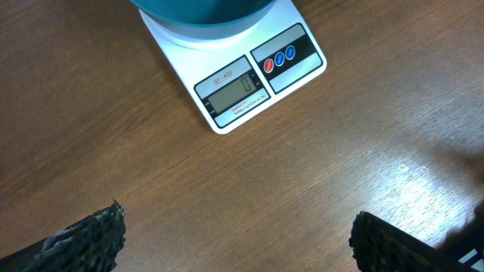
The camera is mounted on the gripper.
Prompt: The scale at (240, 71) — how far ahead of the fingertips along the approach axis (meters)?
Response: The along-axis distance from the fingertips to the scale at (240, 71) works out to 0.204 metres.

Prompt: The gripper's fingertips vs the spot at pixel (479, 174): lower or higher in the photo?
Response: The gripper's fingertips are lower in the photo.

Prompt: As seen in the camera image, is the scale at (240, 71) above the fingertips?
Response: Yes.

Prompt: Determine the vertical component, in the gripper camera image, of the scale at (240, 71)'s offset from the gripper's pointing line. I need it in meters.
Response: The gripper-frame vertical offset from the gripper line to the scale at (240, 71) comes out to 0.018 metres up.

